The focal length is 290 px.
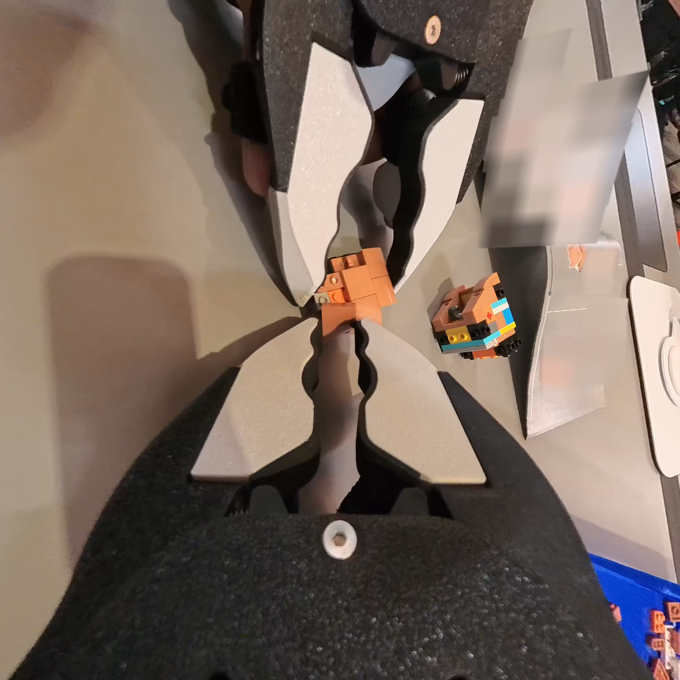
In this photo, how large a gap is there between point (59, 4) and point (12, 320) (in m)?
0.135

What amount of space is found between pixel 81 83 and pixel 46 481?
158 mm

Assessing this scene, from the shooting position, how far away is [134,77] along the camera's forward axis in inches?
5.07

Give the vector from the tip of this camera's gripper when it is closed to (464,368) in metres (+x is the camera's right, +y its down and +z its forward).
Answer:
(0.087, 0.028, 0.054)

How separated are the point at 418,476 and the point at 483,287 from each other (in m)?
0.138

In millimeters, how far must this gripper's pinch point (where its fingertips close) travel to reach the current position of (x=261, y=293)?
42

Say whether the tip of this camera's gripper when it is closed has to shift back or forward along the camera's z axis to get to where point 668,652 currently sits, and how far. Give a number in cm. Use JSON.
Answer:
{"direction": "forward", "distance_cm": 10.6}

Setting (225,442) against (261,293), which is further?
(261,293)

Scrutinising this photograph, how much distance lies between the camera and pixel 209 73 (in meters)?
0.145

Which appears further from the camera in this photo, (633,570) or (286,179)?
(633,570)

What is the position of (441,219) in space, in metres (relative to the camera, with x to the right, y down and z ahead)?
(0.051, -0.060, 0.142)

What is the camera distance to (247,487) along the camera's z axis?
6.2 centimetres

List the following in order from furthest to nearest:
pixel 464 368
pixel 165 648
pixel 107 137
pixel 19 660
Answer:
1. pixel 464 368
2. pixel 107 137
3. pixel 19 660
4. pixel 165 648

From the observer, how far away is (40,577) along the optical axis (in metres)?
0.096

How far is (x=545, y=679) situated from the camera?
3.7 cm

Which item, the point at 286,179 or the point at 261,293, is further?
the point at 261,293

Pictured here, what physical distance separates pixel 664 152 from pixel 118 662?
518.9cm

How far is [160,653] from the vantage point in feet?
0.125

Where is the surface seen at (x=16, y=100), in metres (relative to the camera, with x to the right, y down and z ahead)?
(-0.124, -0.092, 0.109)

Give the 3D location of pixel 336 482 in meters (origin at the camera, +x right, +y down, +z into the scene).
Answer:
(-0.002, 0.073, 0.147)

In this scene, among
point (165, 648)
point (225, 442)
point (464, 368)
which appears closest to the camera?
point (165, 648)

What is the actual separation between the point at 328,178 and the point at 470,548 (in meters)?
0.114

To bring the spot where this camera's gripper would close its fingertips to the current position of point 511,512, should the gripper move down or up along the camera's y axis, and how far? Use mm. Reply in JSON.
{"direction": "down", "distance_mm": 44}

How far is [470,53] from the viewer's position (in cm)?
9.8

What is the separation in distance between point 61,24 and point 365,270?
163 millimetres

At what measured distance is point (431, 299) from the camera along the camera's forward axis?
0.193m

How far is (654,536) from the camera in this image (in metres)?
0.285
